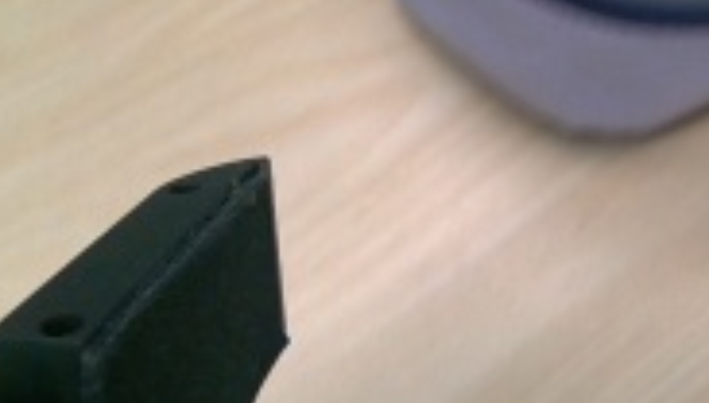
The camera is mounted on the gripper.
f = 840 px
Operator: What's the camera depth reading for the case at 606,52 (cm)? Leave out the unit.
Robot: 16.7
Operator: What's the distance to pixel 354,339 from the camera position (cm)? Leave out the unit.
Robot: 18.8
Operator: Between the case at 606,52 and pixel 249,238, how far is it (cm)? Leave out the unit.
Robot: 10.2
